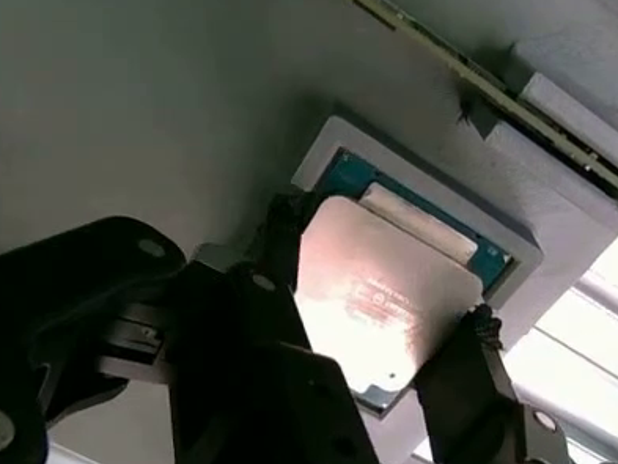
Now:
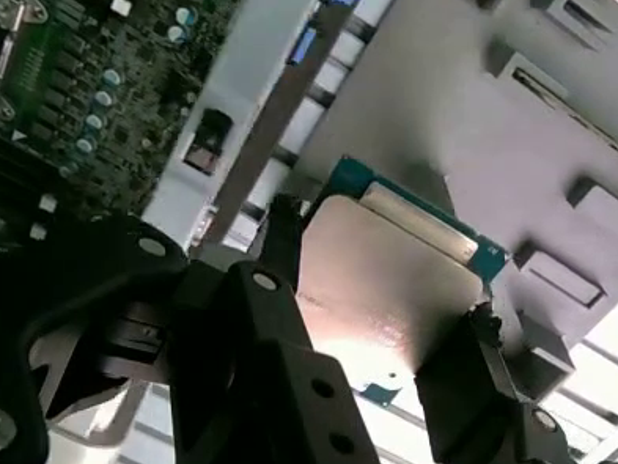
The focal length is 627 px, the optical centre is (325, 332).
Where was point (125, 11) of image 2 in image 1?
out of view
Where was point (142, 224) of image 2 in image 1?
on the gripper
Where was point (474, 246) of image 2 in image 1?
moved
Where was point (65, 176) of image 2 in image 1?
out of view
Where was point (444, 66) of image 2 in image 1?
out of view
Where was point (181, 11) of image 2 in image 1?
out of view
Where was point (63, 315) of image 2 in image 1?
on the gripper
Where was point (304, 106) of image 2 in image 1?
out of view
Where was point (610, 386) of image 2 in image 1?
out of view
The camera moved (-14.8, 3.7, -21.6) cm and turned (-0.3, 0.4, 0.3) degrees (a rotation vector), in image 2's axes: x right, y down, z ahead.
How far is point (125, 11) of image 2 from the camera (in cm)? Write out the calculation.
Same point in image 1: out of view, so can't triangulate
Depth by eye ≈ 28.9 cm
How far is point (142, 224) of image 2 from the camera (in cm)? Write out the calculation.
Same point in image 1: it moves with the camera, so can't triangulate
Depth by eye ≈ 11.2 cm
